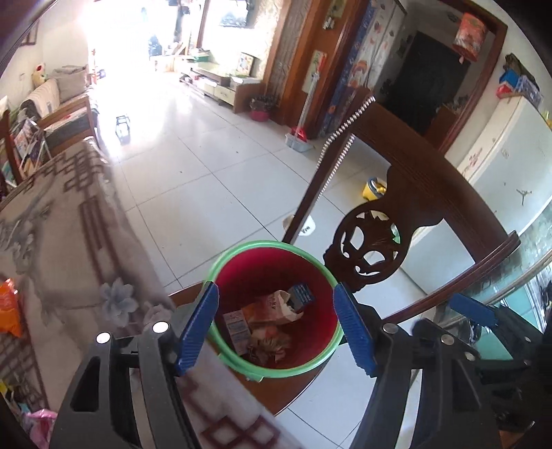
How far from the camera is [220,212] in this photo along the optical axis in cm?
125.9

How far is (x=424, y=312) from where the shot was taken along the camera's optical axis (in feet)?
3.790

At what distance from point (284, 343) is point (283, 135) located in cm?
202.1

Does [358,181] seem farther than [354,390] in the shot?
Yes

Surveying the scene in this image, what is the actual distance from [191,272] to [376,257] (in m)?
0.868

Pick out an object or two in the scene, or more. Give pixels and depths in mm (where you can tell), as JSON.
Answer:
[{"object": "pink wrapper", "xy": [41, 425]}, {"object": "blue box", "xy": [301, 294], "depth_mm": 420}, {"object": "patterned cloth", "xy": [69, 242]}, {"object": "crumpled brown paper wad", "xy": [269, 342], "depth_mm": 415}, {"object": "orange packet", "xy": [9, 307]}, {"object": "small white carton", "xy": [237, 326], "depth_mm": 460}]

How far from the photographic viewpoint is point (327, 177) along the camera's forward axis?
1.499ft

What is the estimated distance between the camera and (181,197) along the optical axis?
1.260 m

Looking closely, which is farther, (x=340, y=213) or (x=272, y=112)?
(x=272, y=112)

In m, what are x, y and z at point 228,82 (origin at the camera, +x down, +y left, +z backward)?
(-1.787, 0.571, -2.018)

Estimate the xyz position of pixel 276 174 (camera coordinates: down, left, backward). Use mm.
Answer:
(-452, -5, -1603)

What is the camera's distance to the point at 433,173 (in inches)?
11.09

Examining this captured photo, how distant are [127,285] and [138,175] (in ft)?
4.746

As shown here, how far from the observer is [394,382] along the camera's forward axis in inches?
1.80

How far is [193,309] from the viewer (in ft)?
0.285

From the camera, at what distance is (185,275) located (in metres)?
0.978

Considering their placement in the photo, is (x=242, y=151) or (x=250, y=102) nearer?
(x=242, y=151)

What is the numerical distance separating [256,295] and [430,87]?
145.82 inches
